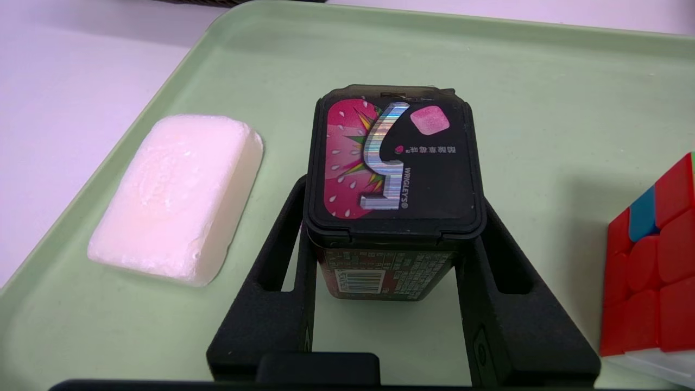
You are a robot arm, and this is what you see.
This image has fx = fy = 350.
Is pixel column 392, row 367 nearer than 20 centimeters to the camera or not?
yes

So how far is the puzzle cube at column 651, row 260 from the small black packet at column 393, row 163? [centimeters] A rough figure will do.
roughly 9 centimeters

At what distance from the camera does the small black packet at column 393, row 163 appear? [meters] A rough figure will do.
roughly 0.10 meters

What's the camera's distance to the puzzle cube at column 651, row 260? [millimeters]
roughly 108 millimeters

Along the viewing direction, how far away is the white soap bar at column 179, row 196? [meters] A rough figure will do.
roughly 0.16 meters

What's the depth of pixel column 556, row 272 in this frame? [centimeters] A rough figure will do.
roughly 14 centimeters

